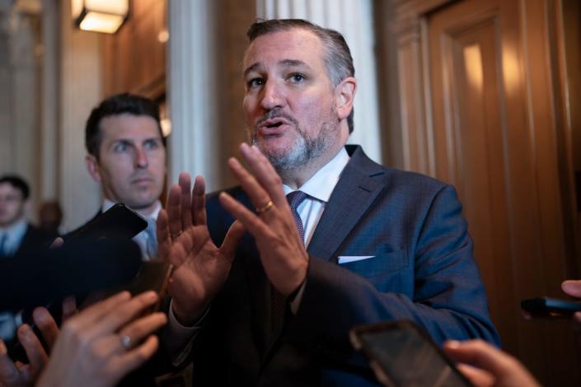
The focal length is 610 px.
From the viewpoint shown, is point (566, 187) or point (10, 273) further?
point (566, 187)

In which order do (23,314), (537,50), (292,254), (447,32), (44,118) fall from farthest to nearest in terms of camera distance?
(44,118), (447,32), (537,50), (23,314), (292,254)

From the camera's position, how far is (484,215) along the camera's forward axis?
2.89 meters

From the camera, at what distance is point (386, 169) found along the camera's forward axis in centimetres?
208

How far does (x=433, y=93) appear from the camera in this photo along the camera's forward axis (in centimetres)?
314

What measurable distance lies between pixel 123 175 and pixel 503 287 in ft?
6.07

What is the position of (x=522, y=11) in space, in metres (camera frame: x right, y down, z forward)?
(1.01, -0.80, 2.66)

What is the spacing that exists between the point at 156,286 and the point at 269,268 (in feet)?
2.09

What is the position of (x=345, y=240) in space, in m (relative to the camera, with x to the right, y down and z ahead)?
(0.16, 0.14, 1.79)

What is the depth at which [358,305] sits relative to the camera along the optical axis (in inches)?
54.3

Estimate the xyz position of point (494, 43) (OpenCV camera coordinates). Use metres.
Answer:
(0.95, -0.70, 2.86)

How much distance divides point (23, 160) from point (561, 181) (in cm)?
971

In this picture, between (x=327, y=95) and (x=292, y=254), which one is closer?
(x=292, y=254)

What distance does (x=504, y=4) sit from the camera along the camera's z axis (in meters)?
2.78

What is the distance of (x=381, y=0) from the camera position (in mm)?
3471

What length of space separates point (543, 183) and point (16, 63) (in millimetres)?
9986

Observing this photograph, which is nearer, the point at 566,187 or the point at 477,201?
the point at 566,187

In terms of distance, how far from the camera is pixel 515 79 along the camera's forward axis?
8.89 ft

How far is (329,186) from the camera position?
2033 millimetres

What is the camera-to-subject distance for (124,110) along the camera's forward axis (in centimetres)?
303

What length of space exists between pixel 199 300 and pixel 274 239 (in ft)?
1.51

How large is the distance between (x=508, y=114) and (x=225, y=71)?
2230 mm

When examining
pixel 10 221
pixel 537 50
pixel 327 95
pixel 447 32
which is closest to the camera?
pixel 327 95
